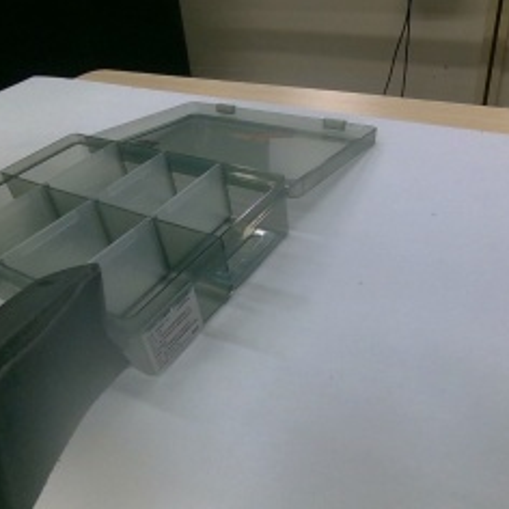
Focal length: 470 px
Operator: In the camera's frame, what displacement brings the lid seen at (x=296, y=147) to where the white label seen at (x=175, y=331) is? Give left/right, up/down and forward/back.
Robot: 6.1 cm left, then 12.1 cm down, then 16.1 cm back
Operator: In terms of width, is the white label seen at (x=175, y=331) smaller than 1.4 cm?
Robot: No
